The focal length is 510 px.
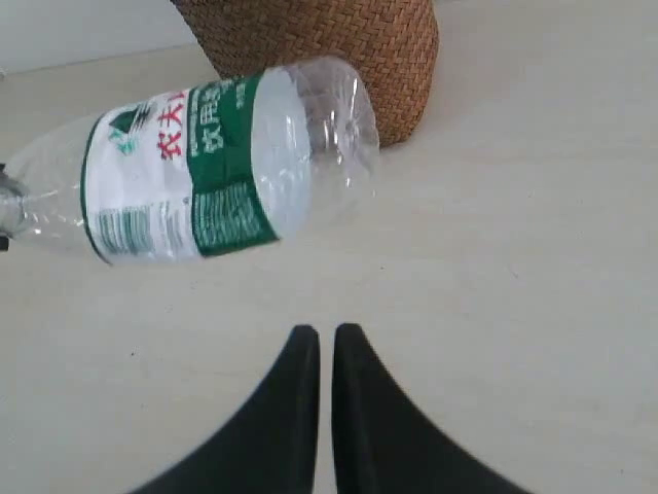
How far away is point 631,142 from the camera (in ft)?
1.27

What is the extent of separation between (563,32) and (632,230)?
23.3cm

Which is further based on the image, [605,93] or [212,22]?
[605,93]

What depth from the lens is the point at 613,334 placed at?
313 mm

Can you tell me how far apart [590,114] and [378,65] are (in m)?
0.18

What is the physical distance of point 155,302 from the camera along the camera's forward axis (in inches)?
18.74

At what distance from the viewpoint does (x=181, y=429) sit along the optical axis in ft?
1.27

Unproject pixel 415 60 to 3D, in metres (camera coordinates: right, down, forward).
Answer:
(0.075, -0.140, 0.429)

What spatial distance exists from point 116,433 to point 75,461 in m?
0.04

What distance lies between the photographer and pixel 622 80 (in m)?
0.43

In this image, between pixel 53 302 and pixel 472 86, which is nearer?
pixel 472 86

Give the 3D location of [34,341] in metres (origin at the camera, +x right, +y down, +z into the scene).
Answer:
(-0.289, 0.113, 0.505)

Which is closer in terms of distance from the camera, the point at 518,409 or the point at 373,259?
the point at 518,409

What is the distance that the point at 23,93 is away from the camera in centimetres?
90.0

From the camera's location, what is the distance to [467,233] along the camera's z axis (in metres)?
0.39

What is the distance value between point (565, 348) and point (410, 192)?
6.98 inches

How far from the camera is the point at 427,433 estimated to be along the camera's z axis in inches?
2.94

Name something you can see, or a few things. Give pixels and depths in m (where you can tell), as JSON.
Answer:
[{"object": "basket", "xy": [329, 51], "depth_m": 0.388}, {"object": "bottle", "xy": [195, 170]}]
